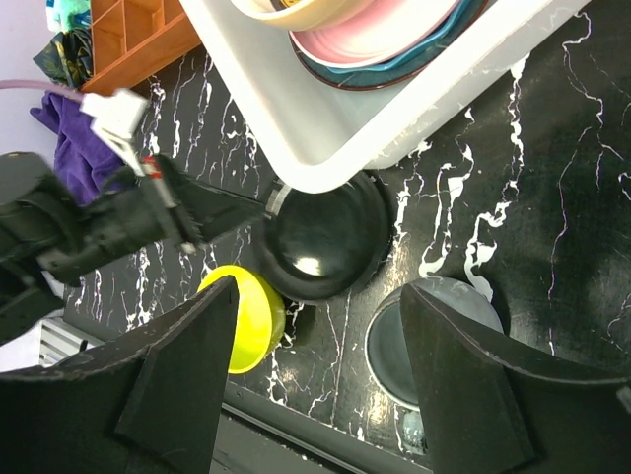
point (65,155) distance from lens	65.8 cm
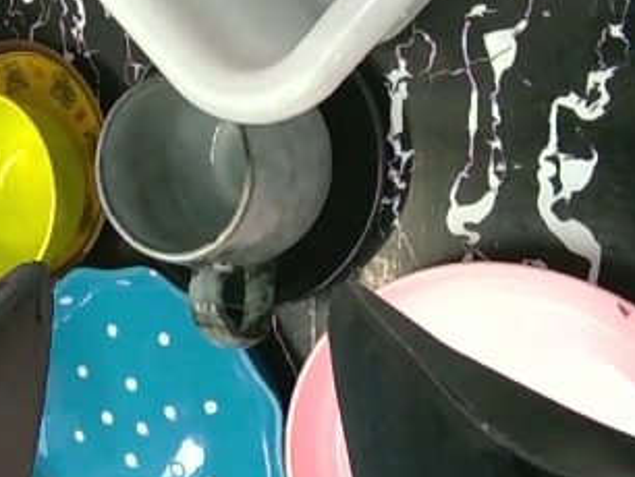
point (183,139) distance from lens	39.4 cm
